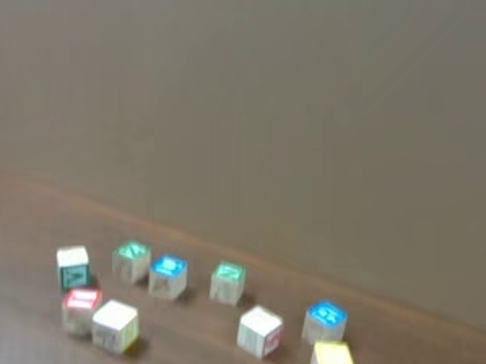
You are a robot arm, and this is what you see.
> What is the distance between the camera and the pale wooden cube at (116, 320)?
471 mm
> What is the distance between the camera and the cube scrap at (169, 265)?
562 mm
> Let's figure out how wide the pale wooden cube at (116, 320) is.
38 mm
